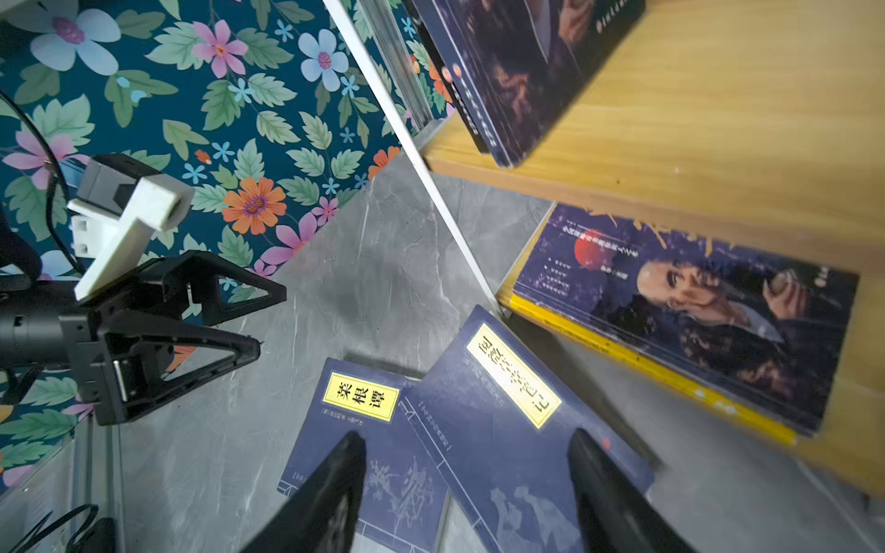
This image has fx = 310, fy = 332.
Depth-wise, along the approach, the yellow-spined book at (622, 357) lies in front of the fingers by 12.6 cm.
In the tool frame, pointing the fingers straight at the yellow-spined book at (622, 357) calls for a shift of 12.8 cm to the right and 8.3 cm down.
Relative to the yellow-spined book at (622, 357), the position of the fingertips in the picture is lower.
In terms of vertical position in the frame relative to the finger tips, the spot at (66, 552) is further down.
